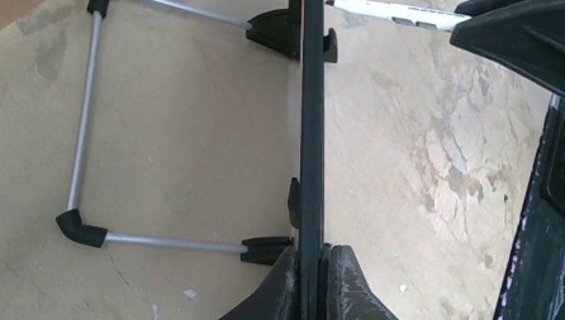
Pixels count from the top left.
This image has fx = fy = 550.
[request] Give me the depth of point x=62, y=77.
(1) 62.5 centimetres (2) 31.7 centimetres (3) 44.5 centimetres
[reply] 2
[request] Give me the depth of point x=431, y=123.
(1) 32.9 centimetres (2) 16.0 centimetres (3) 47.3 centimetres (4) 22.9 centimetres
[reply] 3
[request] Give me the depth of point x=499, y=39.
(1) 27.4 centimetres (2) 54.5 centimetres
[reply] 1
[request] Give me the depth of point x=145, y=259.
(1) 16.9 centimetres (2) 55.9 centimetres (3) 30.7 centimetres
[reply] 3
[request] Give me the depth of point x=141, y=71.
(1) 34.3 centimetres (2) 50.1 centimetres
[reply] 1
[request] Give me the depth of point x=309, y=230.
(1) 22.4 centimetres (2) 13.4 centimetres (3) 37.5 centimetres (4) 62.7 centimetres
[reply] 2
